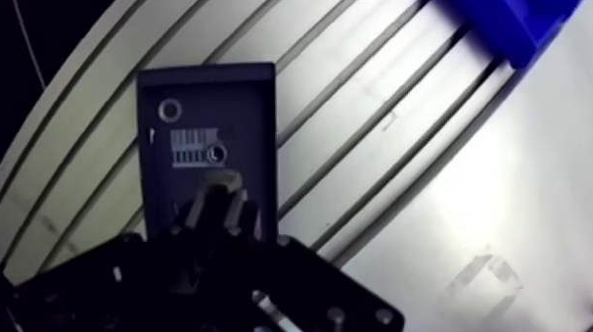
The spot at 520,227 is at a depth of 14.4 in.
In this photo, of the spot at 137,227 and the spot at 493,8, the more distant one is the spot at 137,227.
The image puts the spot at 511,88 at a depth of 13.5 in.
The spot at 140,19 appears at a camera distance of 12.9 in.
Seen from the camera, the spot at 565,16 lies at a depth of 11.9 in.
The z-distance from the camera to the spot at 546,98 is 13.5 in.
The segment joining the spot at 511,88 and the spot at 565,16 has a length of 4.2 in.
